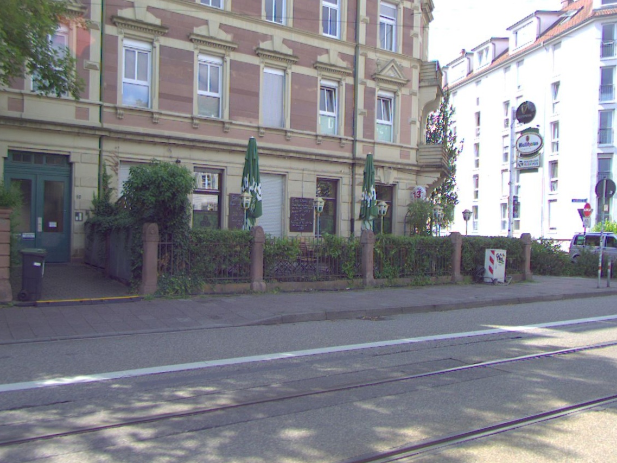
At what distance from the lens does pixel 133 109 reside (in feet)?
54.2

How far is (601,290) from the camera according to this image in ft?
53.8

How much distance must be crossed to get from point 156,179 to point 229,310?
302 centimetres

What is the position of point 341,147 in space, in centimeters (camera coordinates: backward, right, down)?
(-2170, 125, -322)

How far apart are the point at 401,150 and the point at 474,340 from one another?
53.8ft

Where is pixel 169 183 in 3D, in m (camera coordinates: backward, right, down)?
(-10.62, -2.84, -0.94)

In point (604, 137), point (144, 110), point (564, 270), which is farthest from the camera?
point (604, 137)

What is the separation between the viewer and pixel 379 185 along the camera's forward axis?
24.0 m

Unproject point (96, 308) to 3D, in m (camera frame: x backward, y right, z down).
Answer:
(-9.20, -3.80, 1.32)

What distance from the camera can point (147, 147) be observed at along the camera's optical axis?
16.8 meters

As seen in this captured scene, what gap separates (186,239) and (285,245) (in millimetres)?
2601

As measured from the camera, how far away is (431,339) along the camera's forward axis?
310 inches

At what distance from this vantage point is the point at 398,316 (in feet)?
34.1

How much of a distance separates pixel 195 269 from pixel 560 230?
34.1 m

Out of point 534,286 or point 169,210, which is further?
point 534,286

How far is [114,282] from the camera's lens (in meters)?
12.0

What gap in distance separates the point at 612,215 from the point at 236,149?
93.3 feet

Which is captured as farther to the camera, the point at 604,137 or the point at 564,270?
the point at 604,137

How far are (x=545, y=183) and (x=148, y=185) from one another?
36771 millimetres

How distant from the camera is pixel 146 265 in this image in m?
10.8

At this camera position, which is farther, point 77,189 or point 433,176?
point 433,176

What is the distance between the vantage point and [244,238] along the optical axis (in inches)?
487

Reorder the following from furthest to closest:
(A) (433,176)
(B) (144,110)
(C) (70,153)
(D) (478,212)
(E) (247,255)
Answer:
(D) (478,212) → (A) (433,176) → (B) (144,110) → (C) (70,153) → (E) (247,255)
